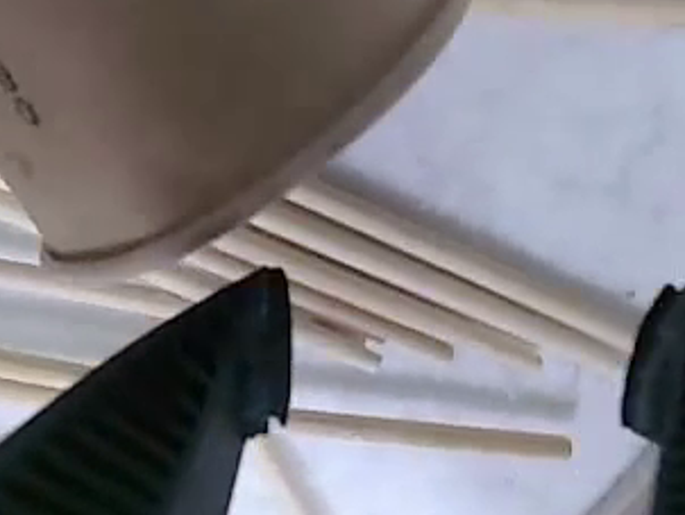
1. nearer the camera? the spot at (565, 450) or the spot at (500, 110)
spot at (500, 110)
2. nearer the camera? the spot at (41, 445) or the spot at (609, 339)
spot at (41, 445)
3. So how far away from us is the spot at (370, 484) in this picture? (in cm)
25
